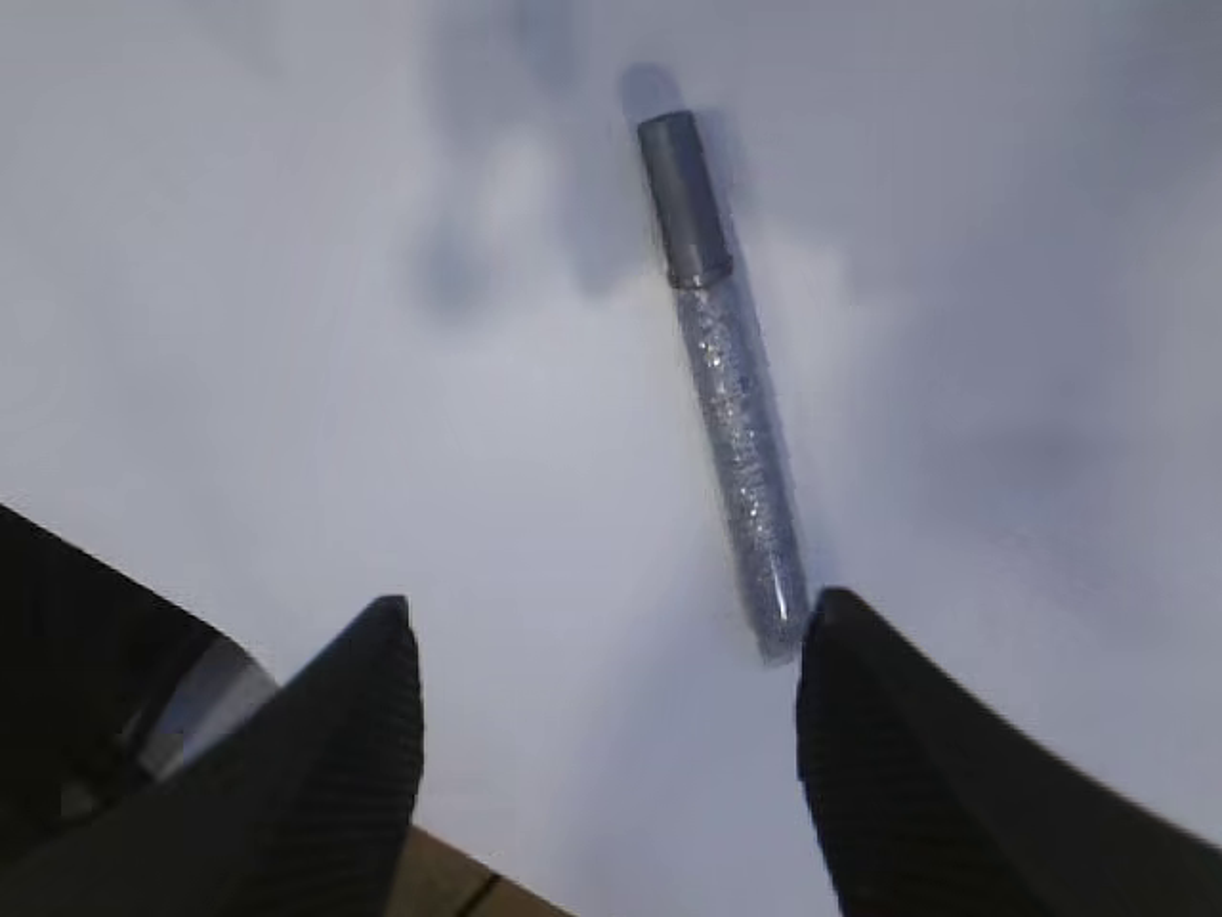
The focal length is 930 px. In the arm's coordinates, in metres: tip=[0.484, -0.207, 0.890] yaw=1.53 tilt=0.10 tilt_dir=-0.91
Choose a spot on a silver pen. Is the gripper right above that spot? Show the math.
Silver pen: at (726, 365)
Going straight down, the gripper lands at: (631, 332)
Error right in the image ~ 0.020 m
Error up in the image ~ -0.002 m
Image right, in the arm's axes = (cos(yaw), sin(yaw)) = (cos(1.53), sin(1.53)) = (0.041, 0.999)
Image up, in the arm's axes = (-sin(yaw), cos(yaw)) = (-0.999, 0.041)
Move = error right * image right + error up * image up = 0.020 * (0.041, 0.999) + (-0.002) * (-0.999, 0.041) = (0.003, 0.020) m
Goal = tip + move = (0.484, -0.207) + (0.003, 0.020) = (0.487, -0.187) m
Length of the move = sqrt(0.003**2 + 0.020**2) = 0.02022 m
Lined up (within 0.02 m)? 0.02022 >= 0.02, so no
